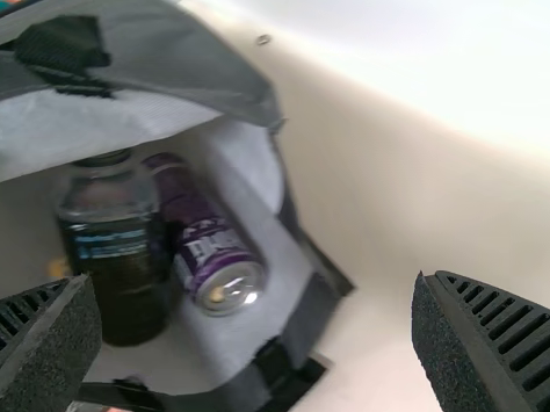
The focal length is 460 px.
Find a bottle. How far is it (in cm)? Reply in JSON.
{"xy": [106, 196], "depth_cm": 27.3}
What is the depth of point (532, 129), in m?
0.38
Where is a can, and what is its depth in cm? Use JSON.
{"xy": [219, 272], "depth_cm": 30.6}
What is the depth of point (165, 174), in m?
0.38
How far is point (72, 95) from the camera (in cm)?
19.8
